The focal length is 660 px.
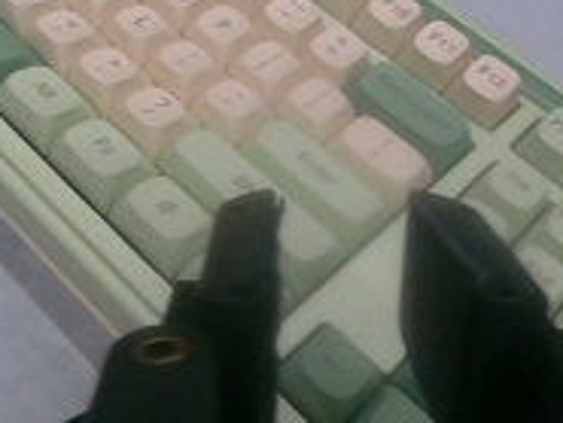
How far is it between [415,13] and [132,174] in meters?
0.104

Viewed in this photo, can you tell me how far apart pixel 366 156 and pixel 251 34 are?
5.3cm

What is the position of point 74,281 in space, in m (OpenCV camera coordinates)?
(-0.050, 0.017, 0.160)

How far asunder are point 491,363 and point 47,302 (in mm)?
122

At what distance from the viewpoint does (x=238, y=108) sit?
17.7 cm

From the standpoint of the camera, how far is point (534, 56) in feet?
0.916

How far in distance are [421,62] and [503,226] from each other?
0.060 metres

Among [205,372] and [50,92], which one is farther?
[50,92]

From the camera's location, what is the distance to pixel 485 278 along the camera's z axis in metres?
0.078

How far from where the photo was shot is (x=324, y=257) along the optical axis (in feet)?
0.509

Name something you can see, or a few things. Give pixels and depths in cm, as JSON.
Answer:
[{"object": "keyboard", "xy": [226, 62], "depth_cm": 19.2}]

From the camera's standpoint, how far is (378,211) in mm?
167

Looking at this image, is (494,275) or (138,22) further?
(138,22)

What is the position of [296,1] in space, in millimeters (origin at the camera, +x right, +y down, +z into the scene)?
(5, -64, 204)

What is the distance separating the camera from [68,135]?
0.529 ft

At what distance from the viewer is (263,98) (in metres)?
0.186

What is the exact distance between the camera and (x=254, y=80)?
188mm
